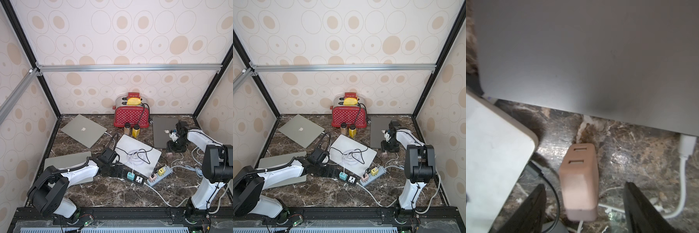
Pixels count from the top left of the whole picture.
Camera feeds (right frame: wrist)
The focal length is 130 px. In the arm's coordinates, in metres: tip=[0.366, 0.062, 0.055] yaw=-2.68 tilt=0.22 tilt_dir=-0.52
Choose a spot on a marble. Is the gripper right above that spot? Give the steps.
Marble: pixel (642, 161)
Going straight down, the gripper lands at: (586, 189)
Error right in the image ≈ 0.050 m
Error up in the image ≈ 0.000 m
Image right, in the arm's axes = (cos(yaw), sin(yaw)) = (cos(-2.68), sin(-2.68)) = (-0.895, -0.445)
Image up, in the arm's axes = (-sin(yaw), cos(yaw)) = (0.445, -0.895)
Move = error right × image right + error up × image up = 0.050 × (-0.895, -0.445) + 0.000 × (0.445, -0.895) = (-0.045, -0.022) m
Goal = tip + move = (0.366, 0.062) + (-0.045, -0.022) = (0.321, 0.040) m
Distance to move = √((-0.045)² + (-0.022)²) = 0.050 m
Lined up (within 0.02 m)? 0.050 ≥ 0.02, so no
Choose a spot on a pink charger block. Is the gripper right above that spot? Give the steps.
Pink charger block: pixel (579, 181)
Going straight down, the gripper lands at: (586, 189)
Error right in the image ≈ -0.006 m
Error up in the image ≈ 0.006 m
Image right, in the arm's axes = (cos(yaw), sin(yaw)) = (cos(-2.68), sin(-2.68)) = (-0.895, -0.445)
Image up, in the arm's axes = (-sin(yaw), cos(yaw)) = (0.445, -0.895)
Move = error right × image right + error up × image up = -0.006 × (-0.895, -0.445) + 0.006 × (0.445, -0.895) = (0.008, -0.003) m
Goal = tip + move = (0.366, 0.062) + (0.008, -0.003) = (0.374, 0.059) m
Distance to move = √(0.008² + (-0.003)²) = 0.009 m
Lined up (within 0.02 m)? 0.009 < 0.02, so yes
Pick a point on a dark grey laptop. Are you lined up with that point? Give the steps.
Dark grey laptop: pixel (621, 60)
Going straight down, the gripper lands at: (586, 189)
Error right in the image ≈ 0.021 m
Error up in the image ≈ 0.085 m
Image right, in the arm's axes = (cos(yaw), sin(yaw)) = (cos(-2.68), sin(-2.68)) = (-0.895, -0.445)
Image up, in the arm's axes = (-sin(yaw), cos(yaw)) = (0.445, -0.895)
Move = error right × image right + error up × image up = 0.021 × (-0.895, -0.445) + 0.085 × (0.445, -0.895) = (0.019, -0.085) m
Goal = tip + move = (0.366, 0.062) + (0.019, -0.085) = (0.385, -0.023) m
Distance to move = √(0.019² + (-0.085)²) = 0.087 m
Lined up (within 0.02 m)? 0.087 ≥ 0.02, so no
